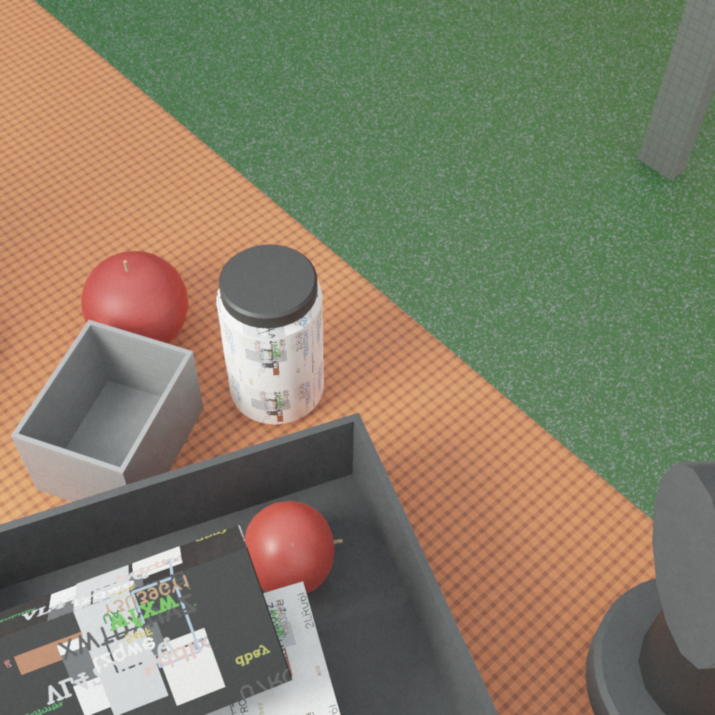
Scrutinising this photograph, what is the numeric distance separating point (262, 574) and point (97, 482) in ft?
0.446

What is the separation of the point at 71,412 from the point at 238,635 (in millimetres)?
268

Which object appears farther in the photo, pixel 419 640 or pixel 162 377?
pixel 162 377

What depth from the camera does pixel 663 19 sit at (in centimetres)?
257.0

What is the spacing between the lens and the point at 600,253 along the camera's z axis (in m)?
2.073

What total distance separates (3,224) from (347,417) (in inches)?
16.19

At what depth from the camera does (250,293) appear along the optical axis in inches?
26.99

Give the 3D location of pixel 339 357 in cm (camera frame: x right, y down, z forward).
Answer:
(-1.4, 0.0, 82.2)

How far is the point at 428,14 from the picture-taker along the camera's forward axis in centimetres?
256.7

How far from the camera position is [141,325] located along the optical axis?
768 millimetres

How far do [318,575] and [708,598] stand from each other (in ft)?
0.879

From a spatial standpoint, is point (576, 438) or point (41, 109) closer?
point (41, 109)

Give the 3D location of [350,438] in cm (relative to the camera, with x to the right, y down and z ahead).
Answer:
(-0.5, 5.8, 71.1)

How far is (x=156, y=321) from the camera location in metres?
0.772

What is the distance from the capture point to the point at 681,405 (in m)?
1.845

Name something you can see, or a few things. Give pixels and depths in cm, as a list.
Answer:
- jar (272,332): 68.7 cm

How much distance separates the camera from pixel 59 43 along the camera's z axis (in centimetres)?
106.7

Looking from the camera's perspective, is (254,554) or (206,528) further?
(206,528)
